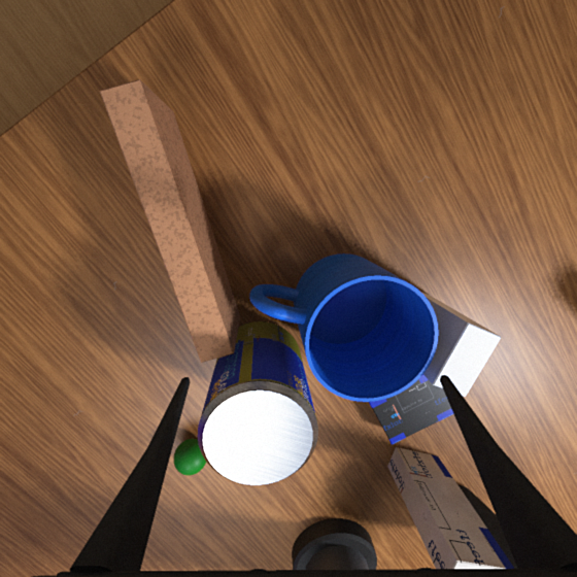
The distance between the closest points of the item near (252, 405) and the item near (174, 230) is 0.6 centimeters.
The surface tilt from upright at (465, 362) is 90°.
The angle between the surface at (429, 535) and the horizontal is 90°.
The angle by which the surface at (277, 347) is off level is 90°.
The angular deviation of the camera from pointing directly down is 15°.
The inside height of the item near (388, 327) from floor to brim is 8.7 centimeters.
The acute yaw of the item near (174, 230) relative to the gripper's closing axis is 76°.
